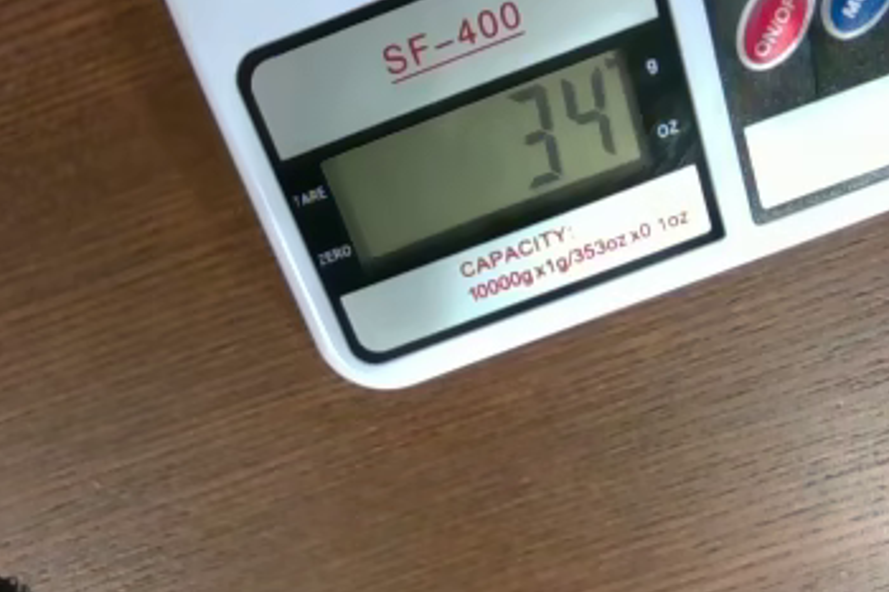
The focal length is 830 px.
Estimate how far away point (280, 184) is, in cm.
13.7
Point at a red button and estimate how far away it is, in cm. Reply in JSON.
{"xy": [778, 13], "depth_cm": 13.3}
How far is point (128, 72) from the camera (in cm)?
15.2
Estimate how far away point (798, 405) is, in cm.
16.9
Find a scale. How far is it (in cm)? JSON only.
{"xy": [570, 95], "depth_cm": 13.6}
